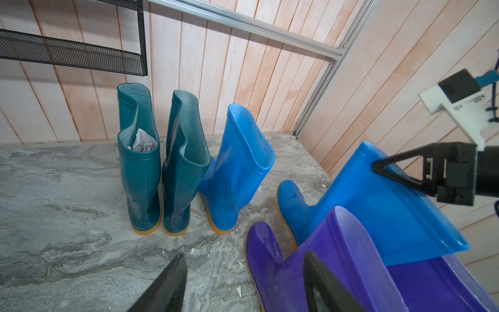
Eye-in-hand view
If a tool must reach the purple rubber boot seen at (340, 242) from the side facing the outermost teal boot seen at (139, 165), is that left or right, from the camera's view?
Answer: left
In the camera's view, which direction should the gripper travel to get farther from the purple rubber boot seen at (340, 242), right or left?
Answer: left
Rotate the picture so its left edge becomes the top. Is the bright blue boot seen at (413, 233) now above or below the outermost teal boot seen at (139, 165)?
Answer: below
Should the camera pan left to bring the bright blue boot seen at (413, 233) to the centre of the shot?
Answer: no
